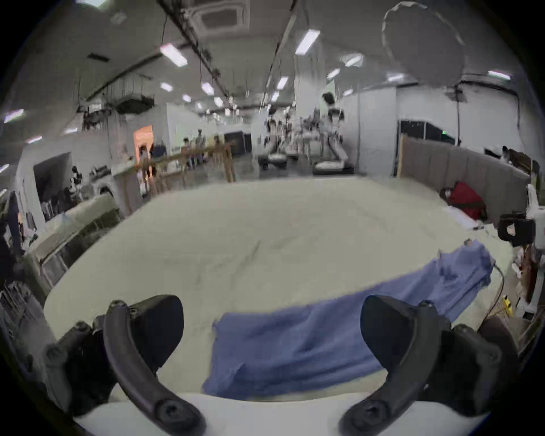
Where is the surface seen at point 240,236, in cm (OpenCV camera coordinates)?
(-8.9, 5.0, 44.4)

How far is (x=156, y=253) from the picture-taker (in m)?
0.381

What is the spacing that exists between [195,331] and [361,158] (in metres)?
3.744

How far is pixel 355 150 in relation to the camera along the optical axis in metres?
3.085

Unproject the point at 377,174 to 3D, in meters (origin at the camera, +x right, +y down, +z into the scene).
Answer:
(2.052, -0.856, 2.660)

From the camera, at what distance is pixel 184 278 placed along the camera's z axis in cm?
30.0

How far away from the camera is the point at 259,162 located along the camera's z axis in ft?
12.024

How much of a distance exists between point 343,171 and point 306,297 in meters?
2.555

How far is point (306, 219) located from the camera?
1.681 feet

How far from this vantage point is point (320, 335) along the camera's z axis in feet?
0.589

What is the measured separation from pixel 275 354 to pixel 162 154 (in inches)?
104.57

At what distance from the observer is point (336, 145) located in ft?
7.753

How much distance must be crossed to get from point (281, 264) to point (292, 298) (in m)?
0.092

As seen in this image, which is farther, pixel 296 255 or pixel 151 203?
pixel 151 203

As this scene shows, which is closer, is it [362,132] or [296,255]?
[296,255]

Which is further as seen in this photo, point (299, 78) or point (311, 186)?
point (299, 78)

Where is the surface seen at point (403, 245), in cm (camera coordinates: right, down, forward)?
(35.2, 7.1, 33.8)

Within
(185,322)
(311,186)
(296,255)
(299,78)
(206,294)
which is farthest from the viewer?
(299,78)

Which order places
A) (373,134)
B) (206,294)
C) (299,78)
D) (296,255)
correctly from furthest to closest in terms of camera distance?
(299,78), (373,134), (296,255), (206,294)

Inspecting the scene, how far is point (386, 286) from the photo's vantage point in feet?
0.769

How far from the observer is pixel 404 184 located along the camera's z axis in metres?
0.854

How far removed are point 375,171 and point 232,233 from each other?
10.663 ft

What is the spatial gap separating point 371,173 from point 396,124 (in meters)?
1.169
